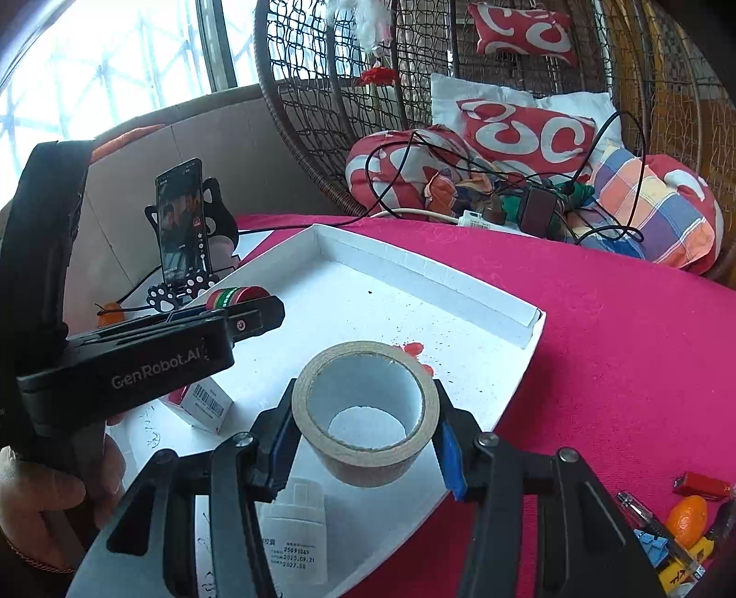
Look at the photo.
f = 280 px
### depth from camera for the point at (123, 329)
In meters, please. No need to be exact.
0.12 meters

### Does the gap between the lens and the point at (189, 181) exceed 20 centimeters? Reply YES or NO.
YES

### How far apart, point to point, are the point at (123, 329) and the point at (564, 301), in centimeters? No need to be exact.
34 centimeters

